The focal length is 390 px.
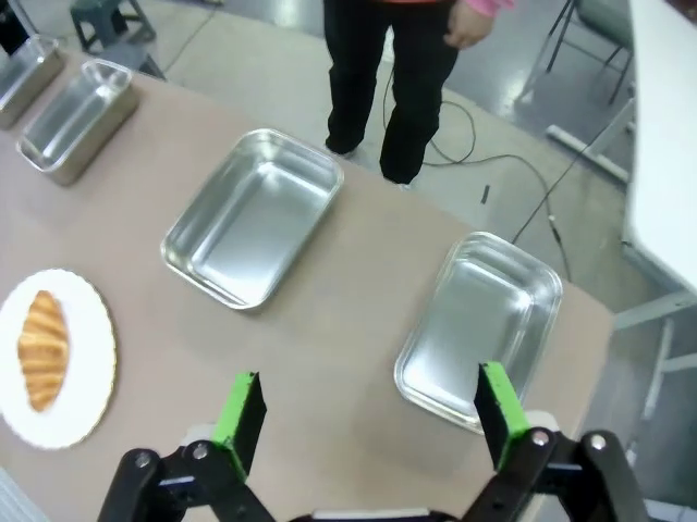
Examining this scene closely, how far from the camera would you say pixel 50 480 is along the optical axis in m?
0.333

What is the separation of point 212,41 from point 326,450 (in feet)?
6.845

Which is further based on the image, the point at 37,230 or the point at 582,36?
the point at 582,36

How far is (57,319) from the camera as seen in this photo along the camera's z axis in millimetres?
374

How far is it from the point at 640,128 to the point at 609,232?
1.128m

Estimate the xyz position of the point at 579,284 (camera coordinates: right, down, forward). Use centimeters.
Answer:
(92.9, 6.3, 139.9)

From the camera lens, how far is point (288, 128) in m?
1.590

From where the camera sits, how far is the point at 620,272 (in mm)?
1419

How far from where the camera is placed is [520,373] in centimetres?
36.8

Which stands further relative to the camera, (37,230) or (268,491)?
(37,230)

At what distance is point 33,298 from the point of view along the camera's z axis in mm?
390

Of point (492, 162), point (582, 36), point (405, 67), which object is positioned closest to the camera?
point (405, 67)

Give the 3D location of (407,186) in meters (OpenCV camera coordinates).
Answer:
(0.214, -0.301, 1.406)

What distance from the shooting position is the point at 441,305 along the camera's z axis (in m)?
0.421

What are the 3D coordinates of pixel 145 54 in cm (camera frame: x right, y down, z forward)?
(-73.4, -77.2, 113.7)

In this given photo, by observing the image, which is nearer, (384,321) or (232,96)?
(384,321)

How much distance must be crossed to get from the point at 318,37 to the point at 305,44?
0.085 metres

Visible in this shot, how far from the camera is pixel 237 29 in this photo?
70.57 inches

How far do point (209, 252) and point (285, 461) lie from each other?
0.243 m

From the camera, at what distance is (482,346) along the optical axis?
0.412 m

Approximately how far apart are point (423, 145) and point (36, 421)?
1230 mm

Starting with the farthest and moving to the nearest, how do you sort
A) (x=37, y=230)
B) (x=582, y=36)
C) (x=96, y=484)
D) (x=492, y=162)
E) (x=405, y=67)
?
(x=582, y=36), (x=492, y=162), (x=405, y=67), (x=37, y=230), (x=96, y=484)

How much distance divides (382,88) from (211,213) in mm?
1475
